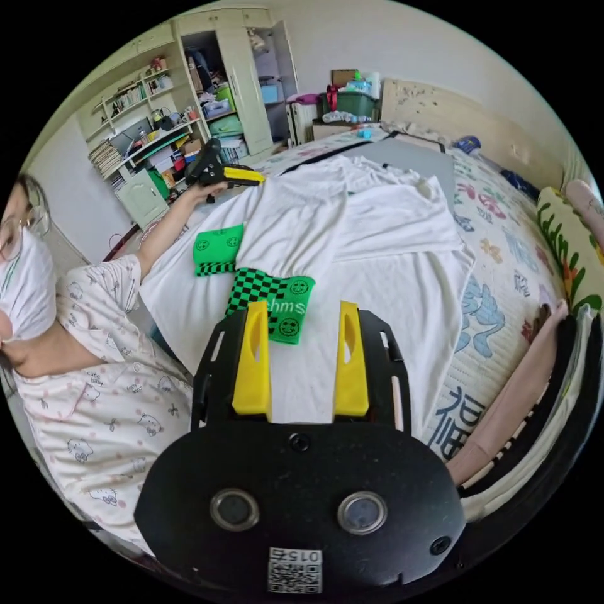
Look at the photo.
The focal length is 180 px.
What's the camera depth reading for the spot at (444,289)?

231 millimeters or so.

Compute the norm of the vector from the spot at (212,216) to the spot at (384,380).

It comes to 558 millimeters.

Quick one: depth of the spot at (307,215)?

Approximately 349 millimeters.

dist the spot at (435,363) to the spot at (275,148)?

roughly 3399 millimeters

